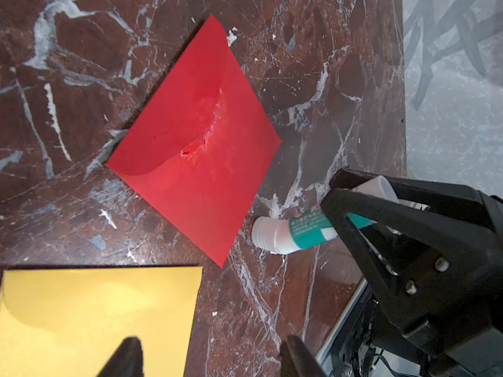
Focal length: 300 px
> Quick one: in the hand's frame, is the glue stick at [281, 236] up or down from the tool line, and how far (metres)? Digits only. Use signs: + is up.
-0.04
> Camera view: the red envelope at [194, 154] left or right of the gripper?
left
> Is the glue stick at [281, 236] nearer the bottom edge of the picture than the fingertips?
no
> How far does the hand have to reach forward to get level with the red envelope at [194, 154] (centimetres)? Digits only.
11
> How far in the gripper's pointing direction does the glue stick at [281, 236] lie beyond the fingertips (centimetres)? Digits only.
11
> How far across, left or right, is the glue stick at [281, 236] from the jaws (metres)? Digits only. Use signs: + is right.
0.05
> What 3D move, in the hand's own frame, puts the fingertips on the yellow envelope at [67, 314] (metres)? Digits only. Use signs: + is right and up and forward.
[-0.07, -0.03, 0.04]
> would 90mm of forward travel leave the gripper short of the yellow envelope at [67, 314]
no
